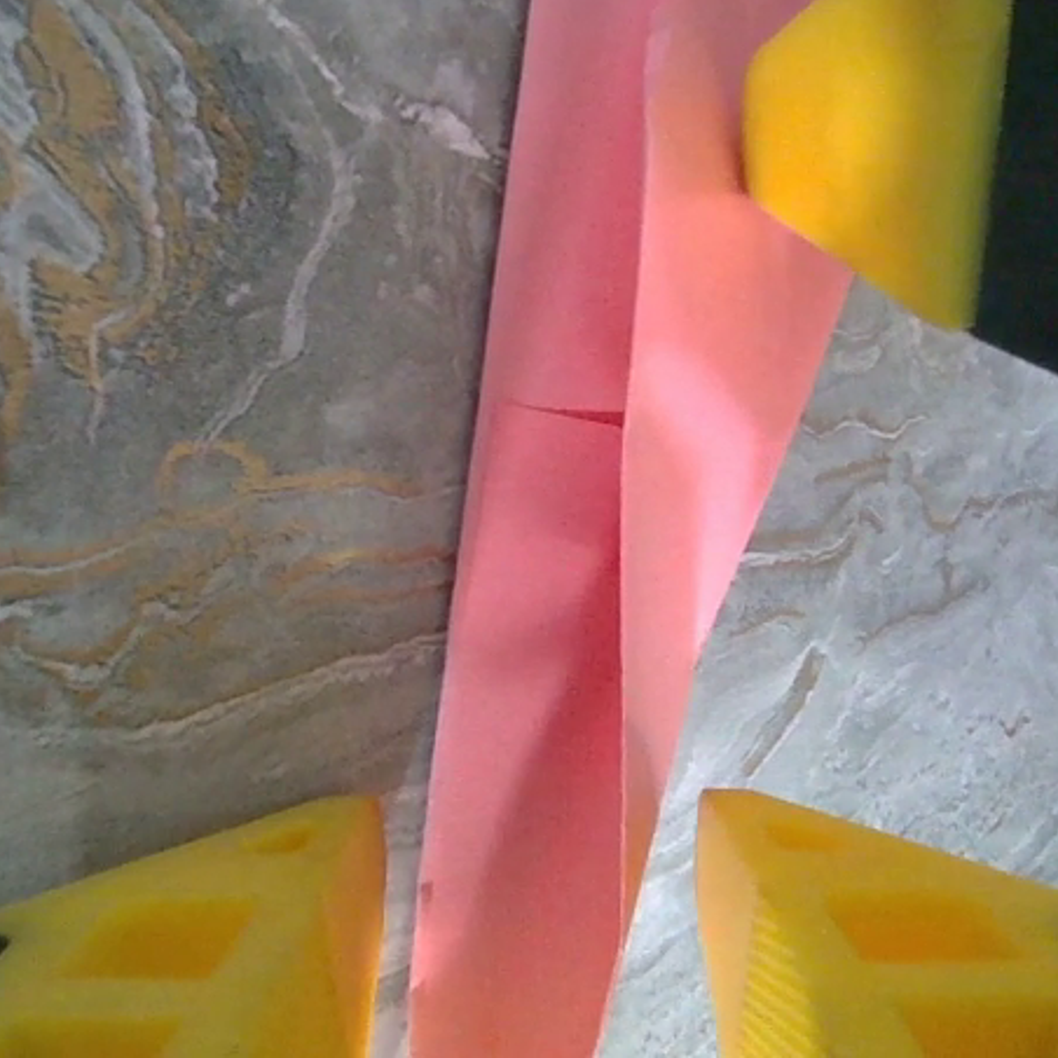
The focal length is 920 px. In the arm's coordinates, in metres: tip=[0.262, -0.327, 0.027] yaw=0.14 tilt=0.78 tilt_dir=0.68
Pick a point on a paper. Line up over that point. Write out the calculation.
Paper: pixel (569, 640)
Where the gripper would land: (477, 813)
Error right in the picture ≈ 0.011 m
Error up in the picture ≈ 0.019 m
Picture right, in the arm's axes = (cos(yaw), sin(yaw)) = (cos(0.14), sin(0.14)) = (0.990, 0.140)
Picture up, in the arm's axes = (-sin(yaw), cos(yaw)) = (-0.140, 0.990)
Move = error right · picture right + error up · picture up = 0.011 · (0.990, 0.140) + 0.019 · (-0.140, 0.990) = (0.008, 0.020) m
New position = tip + move = (0.262, -0.327) + (0.008, 0.020) = (0.270, -0.307) m
Distance to move = √(0.008² + 0.020²) = 0.022 m
Lined up before moving (within 0.02 m)? 0.022 ≥ 0.02, so no
